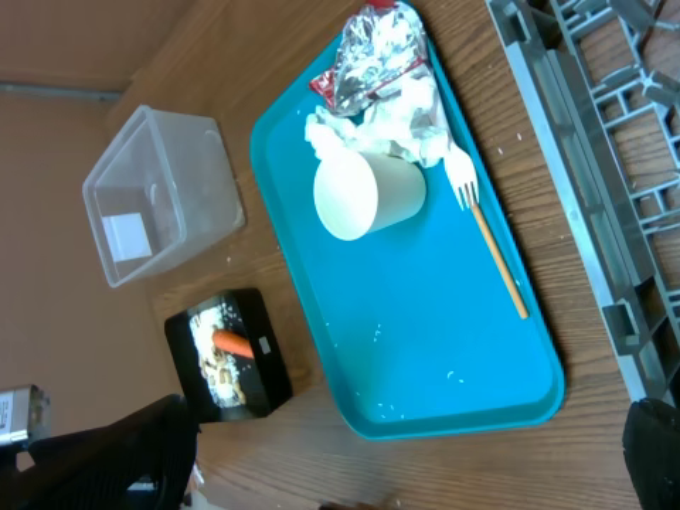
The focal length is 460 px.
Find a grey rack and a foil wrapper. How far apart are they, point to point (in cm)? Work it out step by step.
Grey rack: at (619, 214), depth ≈ 29.5 cm
Foil wrapper: at (383, 36), depth ≈ 39.8 cm
Difference across the image ≈ 22.8 cm
Depth difference = 39.8 − 29.5 = 10.3 cm
Distance = √(difference across the image² + depth difference²) = √(22.8² + 10.3²) = 25.0 cm
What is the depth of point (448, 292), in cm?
44.3
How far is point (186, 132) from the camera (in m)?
0.61
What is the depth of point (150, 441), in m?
0.08
